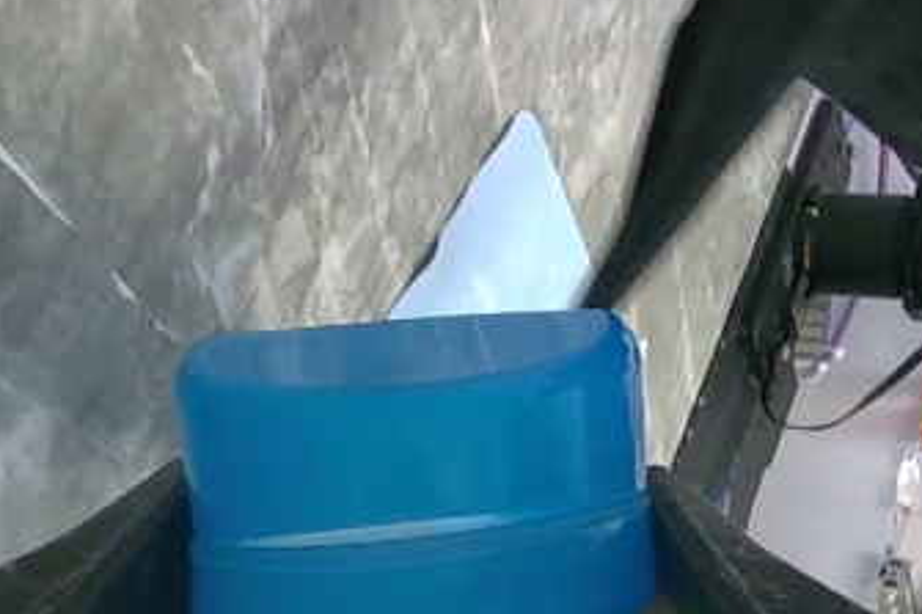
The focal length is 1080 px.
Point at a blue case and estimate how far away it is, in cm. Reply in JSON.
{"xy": [411, 422], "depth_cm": 10.1}
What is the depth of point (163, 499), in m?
0.123
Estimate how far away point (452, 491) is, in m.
0.100
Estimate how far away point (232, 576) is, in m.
0.103
